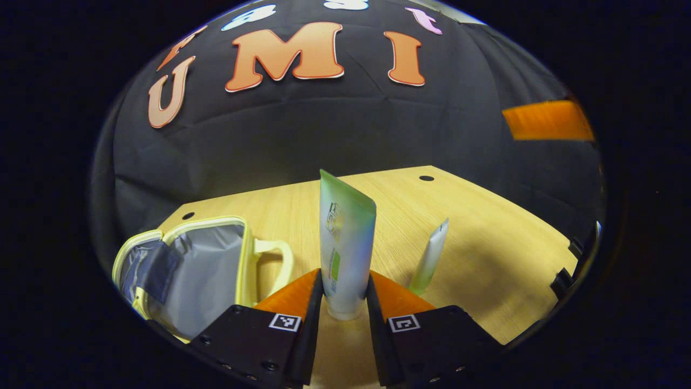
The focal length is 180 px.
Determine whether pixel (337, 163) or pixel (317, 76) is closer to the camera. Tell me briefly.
Pixel (317, 76) is nearer the lens.
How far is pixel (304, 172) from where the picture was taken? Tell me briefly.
Estimated at 569 mm.
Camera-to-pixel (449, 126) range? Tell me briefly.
It's roughly 540 mm from the lens.
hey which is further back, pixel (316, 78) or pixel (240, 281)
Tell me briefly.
That would be pixel (316, 78).
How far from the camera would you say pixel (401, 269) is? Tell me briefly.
About 215 mm.
